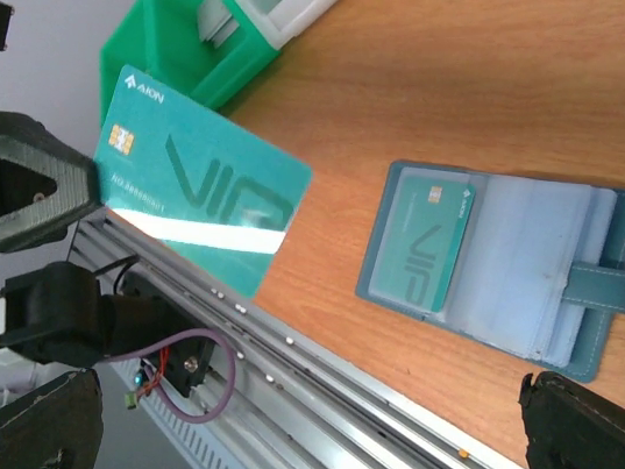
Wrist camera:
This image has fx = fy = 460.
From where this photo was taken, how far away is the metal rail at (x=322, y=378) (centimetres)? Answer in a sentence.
The metal rail at (x=322, y=378) lies at roughly 35.7 centimetres from the camera.

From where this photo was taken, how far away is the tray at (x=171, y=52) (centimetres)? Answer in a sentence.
The tray at (x=171, y=52) lies at roughly 48.6 centimetres from the camera.

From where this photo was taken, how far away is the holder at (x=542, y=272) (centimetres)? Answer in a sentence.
The holder at (x=542, y=272) lies at roughly 24.1 centimetres from the camera.

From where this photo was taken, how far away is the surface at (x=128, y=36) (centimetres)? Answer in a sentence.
The surface at (x=128, y=36) lies at roughly 56.3 centimetres from the camera.

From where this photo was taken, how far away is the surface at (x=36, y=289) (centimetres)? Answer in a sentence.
The surface at (x=36, y=289) lies at roughly 40.0 centimetres from the camera.

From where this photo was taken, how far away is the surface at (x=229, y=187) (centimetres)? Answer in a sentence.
The surface at (x=229, y=187) lies at roughly 15.9 centimetres from the camera.

